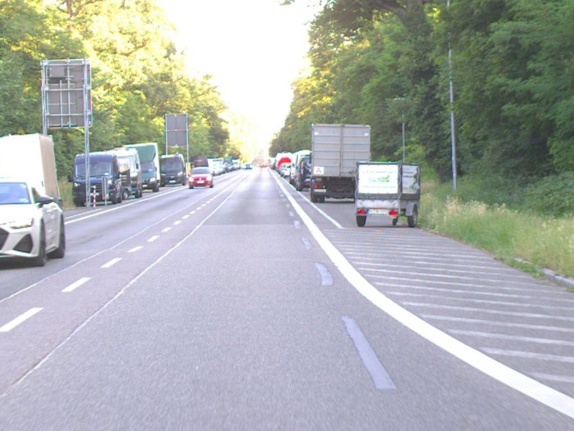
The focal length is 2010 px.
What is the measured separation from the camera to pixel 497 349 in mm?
16831

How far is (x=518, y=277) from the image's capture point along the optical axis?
91.5 feet

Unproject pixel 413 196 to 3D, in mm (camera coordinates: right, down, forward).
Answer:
(3148, -473, 49956)

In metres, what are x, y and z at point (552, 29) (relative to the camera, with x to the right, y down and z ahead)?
(7.77, -5.40, 58.84)

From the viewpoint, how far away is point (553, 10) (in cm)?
5932

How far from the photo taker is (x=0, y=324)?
1961 cm

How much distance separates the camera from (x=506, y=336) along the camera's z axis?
18159 mm

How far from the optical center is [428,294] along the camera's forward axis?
23984 mm

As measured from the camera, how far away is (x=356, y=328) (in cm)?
1879

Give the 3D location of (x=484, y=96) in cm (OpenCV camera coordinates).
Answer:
(758, -453, 7699)

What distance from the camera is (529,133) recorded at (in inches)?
2899

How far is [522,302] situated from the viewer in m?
22.7
